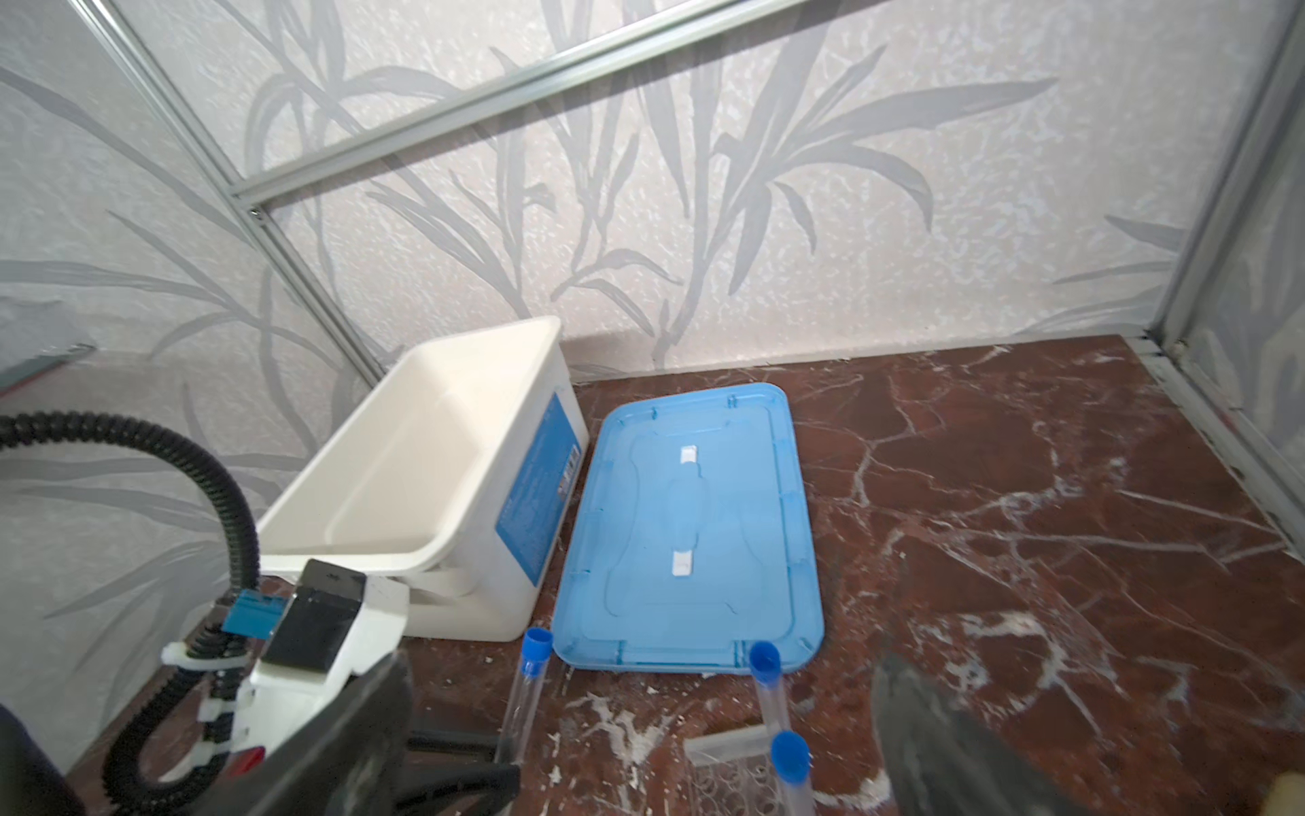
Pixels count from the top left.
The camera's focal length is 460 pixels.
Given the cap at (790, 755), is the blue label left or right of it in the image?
left
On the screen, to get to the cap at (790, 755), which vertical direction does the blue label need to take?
down
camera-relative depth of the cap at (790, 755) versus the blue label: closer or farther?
closer
